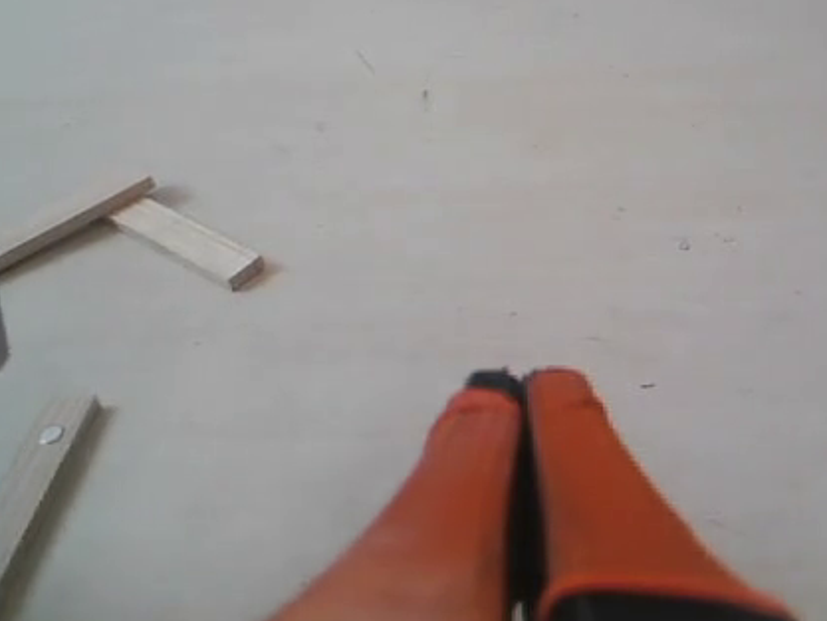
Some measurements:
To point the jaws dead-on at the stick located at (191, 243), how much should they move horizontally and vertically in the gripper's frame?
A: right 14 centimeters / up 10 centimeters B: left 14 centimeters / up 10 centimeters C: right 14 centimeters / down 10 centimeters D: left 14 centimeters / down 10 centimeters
D
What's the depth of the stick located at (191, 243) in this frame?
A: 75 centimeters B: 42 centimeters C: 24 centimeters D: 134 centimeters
B
